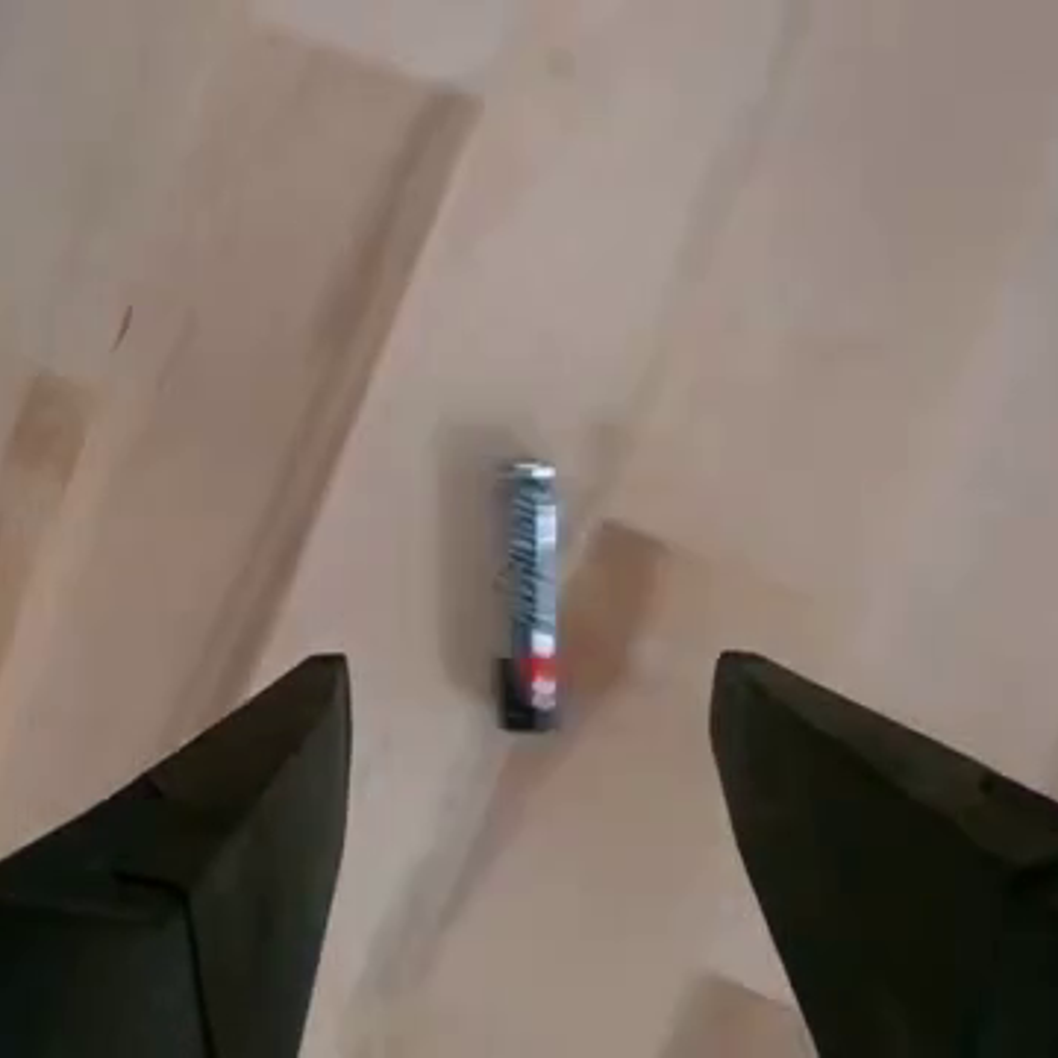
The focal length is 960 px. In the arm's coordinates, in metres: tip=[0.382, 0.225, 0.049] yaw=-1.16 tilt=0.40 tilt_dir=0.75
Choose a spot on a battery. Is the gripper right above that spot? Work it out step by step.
Battery: at (527, 671)
Where the gripper would land: (557, 654)
Offset right in the image ≈ -0.006 m
Offset up in the image ≈ -0.003 m
Image right, in the arm's axes = (cos(yaw), sin(yaw)) = (cos(-1.16), sin(-1.16)) = (0.399, -0.917)
Image up, in the arm's axes = (-sin(yaw), cos(yaw)) = (0.917, 0.399)
Move = offset right · image right + offset up · image up = -0.006 · (0.399, -0.917) + (-0.003) · (0.917, 0.399) = (-0.005, 0.004) m
Target = tip + move = (0.382, 0.225) + (-0.005, 0.004) = (0.377, 0.229) m
Length of the move = √((-0.005)² + 0.004²) = 0.006 m
Lined up (within 0.02 m)? 0.006 < 0.02, so yes
